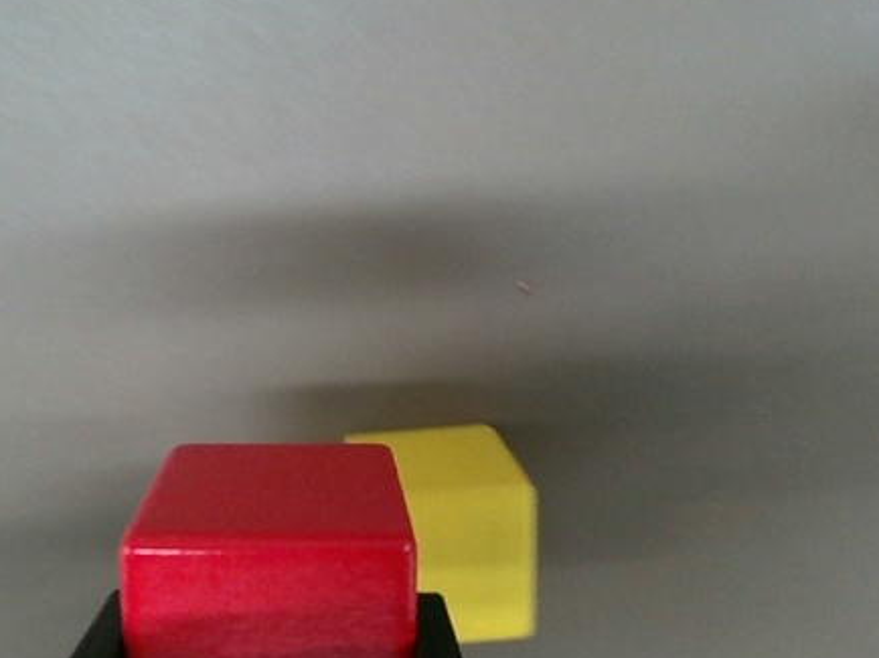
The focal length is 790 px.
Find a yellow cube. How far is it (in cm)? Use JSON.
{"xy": [470, 533], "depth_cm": 21.3}
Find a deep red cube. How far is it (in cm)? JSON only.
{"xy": [268, 620], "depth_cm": 13.4}
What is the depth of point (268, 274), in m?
0.24
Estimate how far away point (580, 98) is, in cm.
23.6
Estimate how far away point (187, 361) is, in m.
0.25
